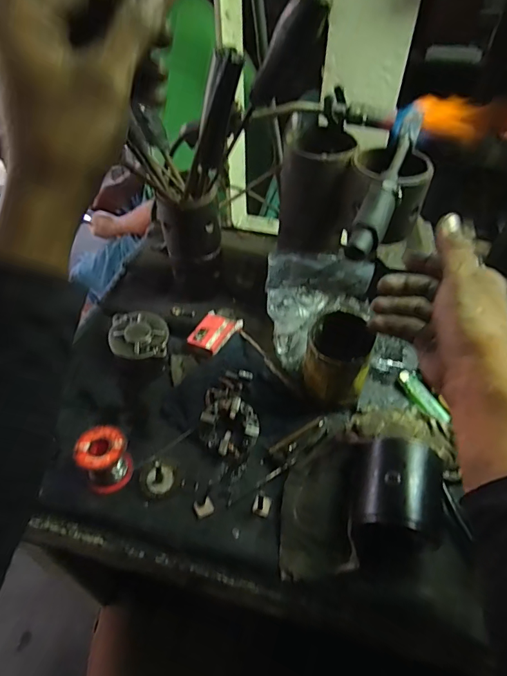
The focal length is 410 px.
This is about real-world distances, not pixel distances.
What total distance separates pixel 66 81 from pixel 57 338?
0.14 metres

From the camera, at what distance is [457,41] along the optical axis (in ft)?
7.15

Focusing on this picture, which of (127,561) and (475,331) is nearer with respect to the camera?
(475,331)

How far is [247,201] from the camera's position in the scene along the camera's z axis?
746 millimetres

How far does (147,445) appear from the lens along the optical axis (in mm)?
500

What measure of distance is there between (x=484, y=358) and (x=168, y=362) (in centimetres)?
39.5

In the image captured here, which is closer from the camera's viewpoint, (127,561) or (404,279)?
(404,279)

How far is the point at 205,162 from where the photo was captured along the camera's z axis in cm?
47.0

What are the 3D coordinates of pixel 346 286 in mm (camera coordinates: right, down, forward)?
(133, -73, 593)

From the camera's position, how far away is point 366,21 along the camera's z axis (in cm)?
63.6

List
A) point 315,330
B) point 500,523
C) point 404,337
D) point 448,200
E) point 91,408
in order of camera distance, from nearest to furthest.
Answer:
1. point 500,523
2. point 404,337
3. point 315,330
4. point 91,408
5. point 448,200

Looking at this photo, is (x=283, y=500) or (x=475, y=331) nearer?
(x=475, y=331)

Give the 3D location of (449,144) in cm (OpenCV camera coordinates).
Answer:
(110.3, -109.1, 234.8)

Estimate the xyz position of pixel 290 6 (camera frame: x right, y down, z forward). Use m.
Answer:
(0.029, -0.261, 0.327)

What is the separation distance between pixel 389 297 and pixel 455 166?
2.54m

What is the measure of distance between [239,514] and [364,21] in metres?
0.72

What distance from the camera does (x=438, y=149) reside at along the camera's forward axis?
2385 mm

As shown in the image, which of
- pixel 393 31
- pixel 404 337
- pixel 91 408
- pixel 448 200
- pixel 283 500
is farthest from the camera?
pixel 448 200

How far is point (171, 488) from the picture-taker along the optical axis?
457 millimetres

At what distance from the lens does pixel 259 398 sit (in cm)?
52.3

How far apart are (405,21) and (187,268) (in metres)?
0.49

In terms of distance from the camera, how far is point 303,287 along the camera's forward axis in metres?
0.60

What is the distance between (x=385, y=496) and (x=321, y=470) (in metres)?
0.07
